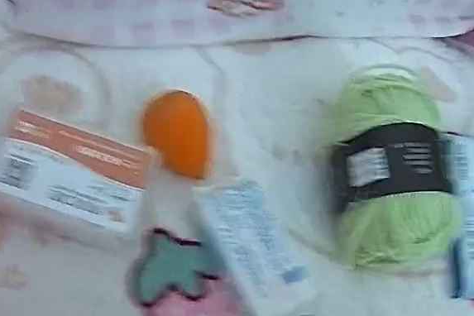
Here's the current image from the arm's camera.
Input: Please check if the toy at column 174, row 118's width goes beyond 2 centimetres.
(a) No (b) Yes
Output: (b)
Input: The toy at column 174, row 118 — depth?
(a) 22.8 centimetres (b) 54.8 centimetres (c) 35.3 centimetres
Output: (c)
